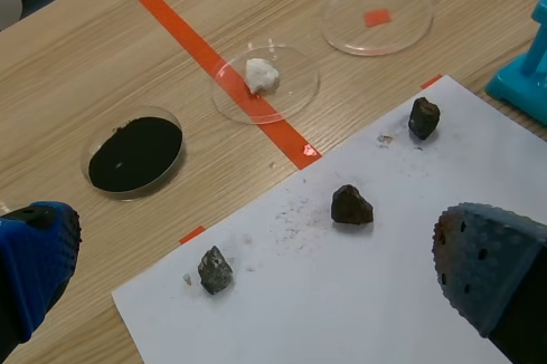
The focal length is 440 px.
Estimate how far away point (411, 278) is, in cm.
26.4
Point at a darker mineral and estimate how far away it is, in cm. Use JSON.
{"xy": [349, 208], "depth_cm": 27.9}
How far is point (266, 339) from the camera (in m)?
0.266
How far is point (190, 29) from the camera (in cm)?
43.3
